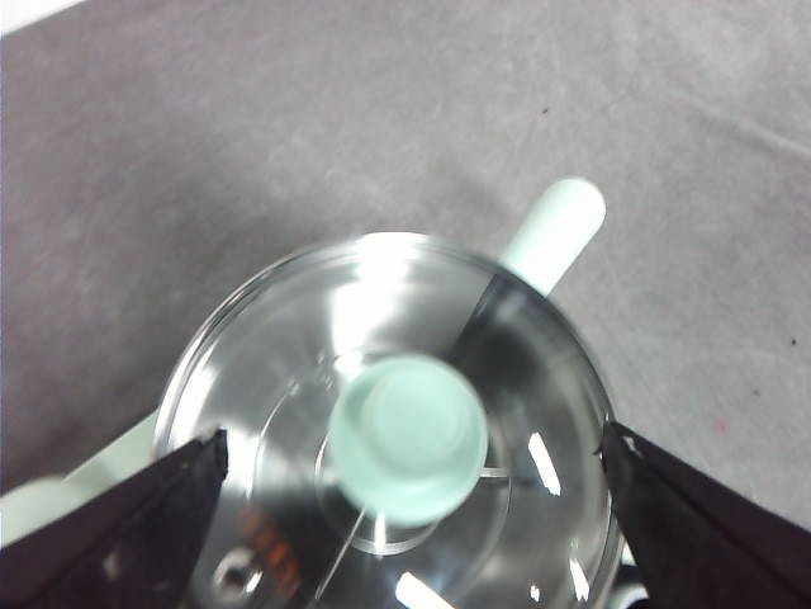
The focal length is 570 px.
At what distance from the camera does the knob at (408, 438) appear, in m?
~0.156 metres
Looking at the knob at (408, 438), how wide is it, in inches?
~1.9 inches
